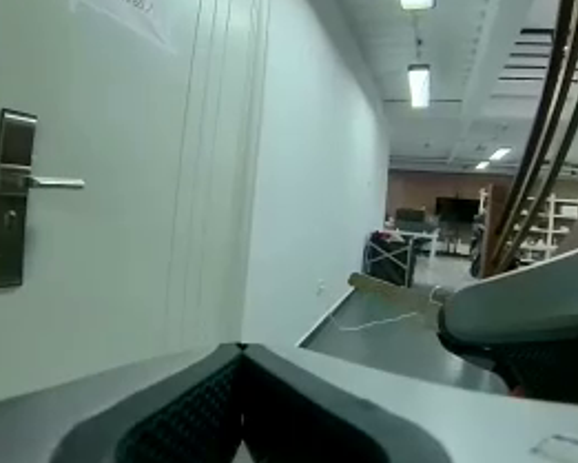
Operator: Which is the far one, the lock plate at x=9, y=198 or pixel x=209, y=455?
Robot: The lock plate at x=9, y=198
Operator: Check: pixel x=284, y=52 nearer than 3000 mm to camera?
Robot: Yes
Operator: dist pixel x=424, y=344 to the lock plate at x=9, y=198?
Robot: About 278.6 cm
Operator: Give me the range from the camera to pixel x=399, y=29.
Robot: About 239.9 cm
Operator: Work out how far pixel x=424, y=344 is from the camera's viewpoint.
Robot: About 258.3 cm
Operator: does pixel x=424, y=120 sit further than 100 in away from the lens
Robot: Yes
